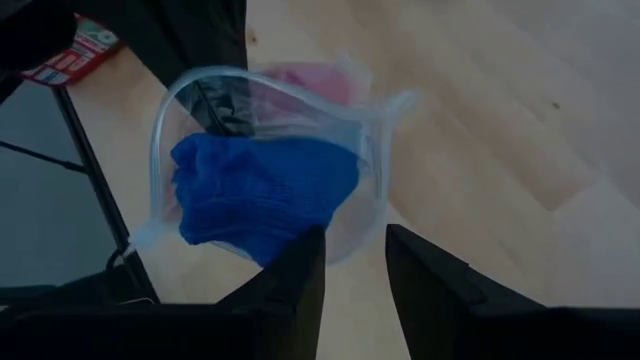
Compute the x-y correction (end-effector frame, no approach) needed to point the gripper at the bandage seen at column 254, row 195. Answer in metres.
0.034 m left, 0.012 m up
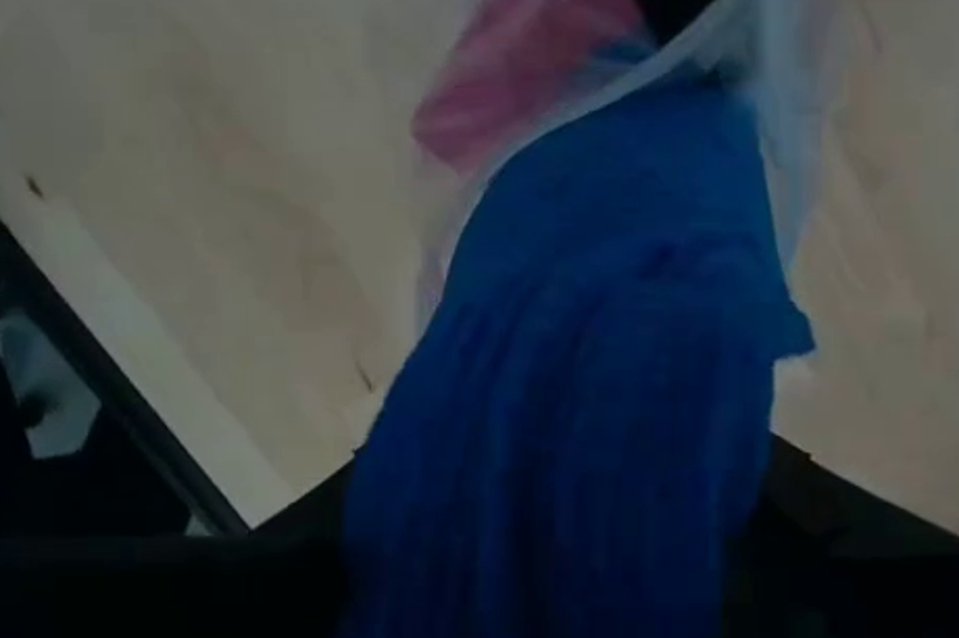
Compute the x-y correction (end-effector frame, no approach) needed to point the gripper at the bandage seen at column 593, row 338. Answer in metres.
0.000 m right, 0.024 m up
